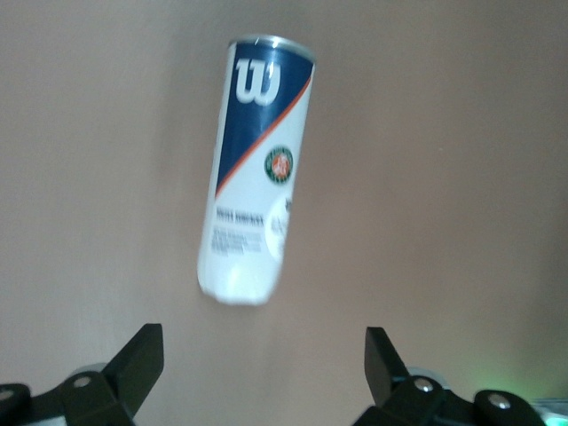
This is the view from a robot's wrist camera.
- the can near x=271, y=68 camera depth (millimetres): 260
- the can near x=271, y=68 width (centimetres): 6.8
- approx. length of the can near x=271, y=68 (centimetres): 21.5
